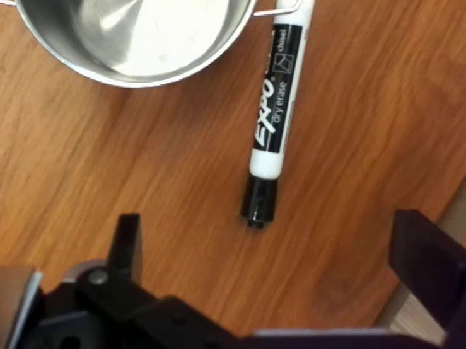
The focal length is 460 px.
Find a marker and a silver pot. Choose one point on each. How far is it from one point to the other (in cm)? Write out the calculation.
Marker: at (281, 92), depth ≈ 23.0 cm
Silver pot: at (157, 41), depth ≈ 23.5 cm
Gap in the image plane ≈ 6.8 cm
Depth gap = 23.5 - 23.0 = 0.5 cm
Straight-line distance = sqrt(gap in the image plane^2 + depth gap^2) = sqrt(6.8^2 + 0.5^2) = 6.8 cm
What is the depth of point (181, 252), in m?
0.261
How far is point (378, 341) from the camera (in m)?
0.094
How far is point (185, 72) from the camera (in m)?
0.176
